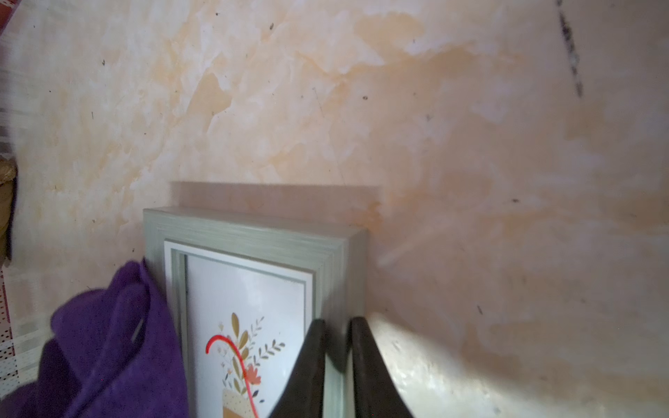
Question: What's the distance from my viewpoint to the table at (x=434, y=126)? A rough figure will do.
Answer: 9 cm.

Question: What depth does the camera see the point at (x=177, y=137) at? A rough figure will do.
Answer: 17 cm.

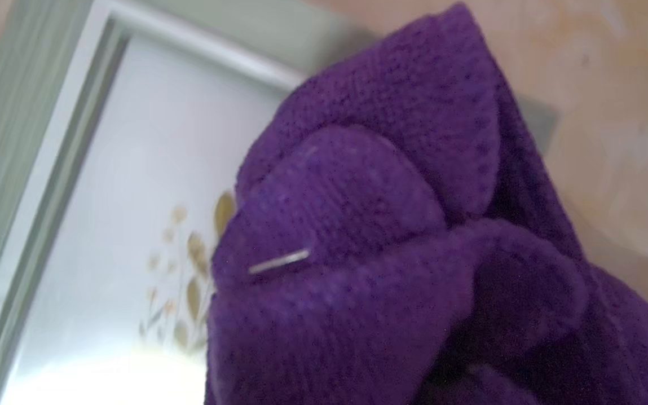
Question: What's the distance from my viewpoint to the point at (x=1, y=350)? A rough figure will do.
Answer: 11 cm.

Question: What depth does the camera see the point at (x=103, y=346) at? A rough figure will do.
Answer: 11 cm.

